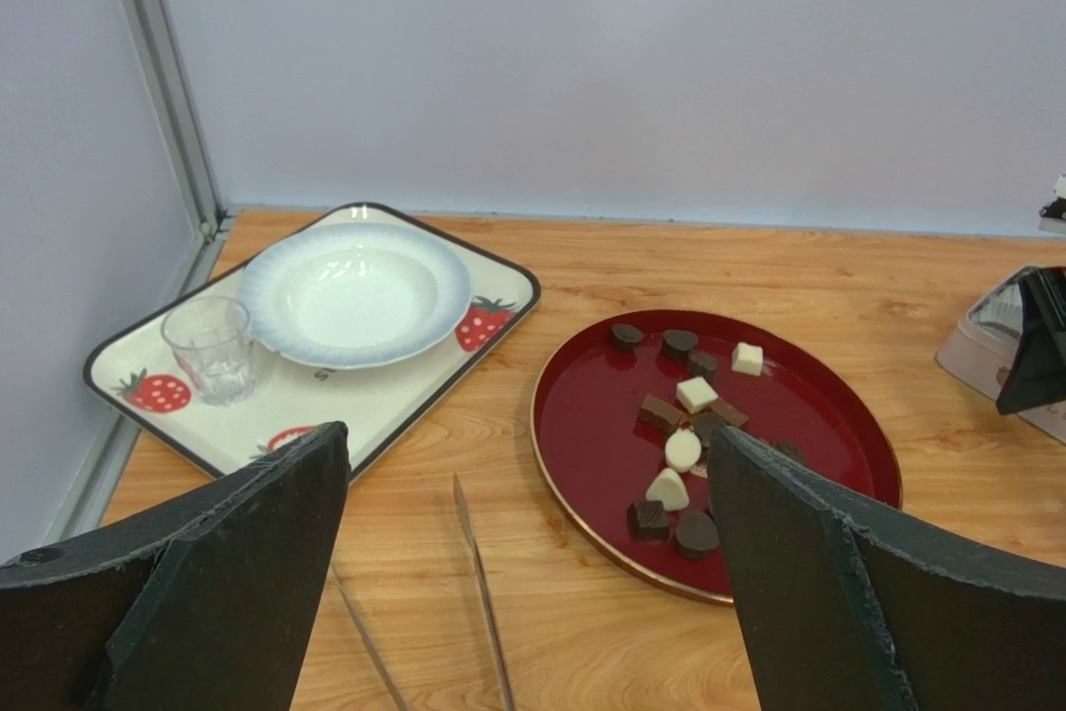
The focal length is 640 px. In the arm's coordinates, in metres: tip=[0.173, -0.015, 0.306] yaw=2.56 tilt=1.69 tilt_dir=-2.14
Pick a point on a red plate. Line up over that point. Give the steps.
Red plate: pixel (598, 450)
Where the gripper would land: below the image
Gap right in the image ≈ 0.080 m
Gap up in the image ≈ 0.242 m
Image right, in the arm's axes = (cos(yaw), sin(yaw)) = (cos(2.56), sin(2.56)) = (-0.836, 0.549)
Image up, in the arm's axes = (-sin(yaw), cos(yaw)) = (-0.549, -0.836)
Move = gap right * image right + gap up * image up = 0.080 * (-0.836, 0.549) + 0.242 * (-0.549, -0.836) = (-0.200, -0.158) m
New position = tip + move = (0.173, -0.015) + (-0.200, -0.158) = (-0.027, -0.173) m
Distance to move = sqrt((-0.200)^2 + (-0.158)^2) = 0.255 m
Lined up before the move (within 0.02 m)? 0.255 >= 0.02, so no
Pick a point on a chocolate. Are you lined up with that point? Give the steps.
Chocolate: pixel (647, 514)
Where the gripper would land: below the image
Gap right in the image ≈ 0.109 m
Gap up in the image ≈ 0.171 m
Image right, in the arm's axes = (cos(yaw), sin(yaw)) = (cos(2.56), sin(2.56)) = (-0.836, 0.549)
Image up, in the arm's axes = (-sin(yaw), cos(yaw)) = (-0.549, -0.836)
Move = gap right * image right + gap up * image up = 0.109 * (-0.836, 0.549) + 0.171 * (-0.549, -0.836) = (-0.185, -0.083) m
New position = tip + move = (0.173, -0.015) + (-0.185, -0.083) = (-0.012, -0.098) m
Distance to move = sqrt((-0.185)^2 + (-0.083)^2) = 0.203 m
Lined up (within 0.02 m)? 0.203 >= 0.02, so no
